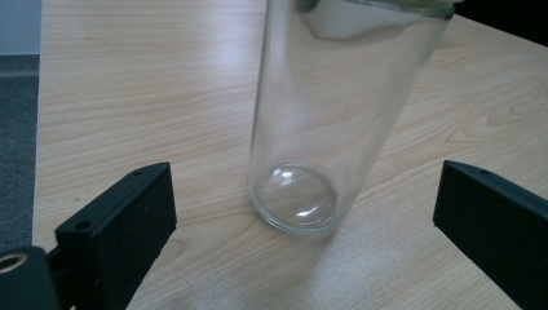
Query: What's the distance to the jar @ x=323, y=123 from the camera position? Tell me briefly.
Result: 10.0 centimeters.
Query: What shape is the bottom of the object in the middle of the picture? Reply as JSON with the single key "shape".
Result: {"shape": "round"}
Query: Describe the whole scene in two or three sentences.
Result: A clear glass jar stands on a light surface with a wood-grain pattern. Two black gripper fingers come in from the left and right sides, with the jar between them. A strip of dark grey floor shows beyond the surface at the far left.
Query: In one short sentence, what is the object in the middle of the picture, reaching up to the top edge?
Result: It is a clear glass jar.
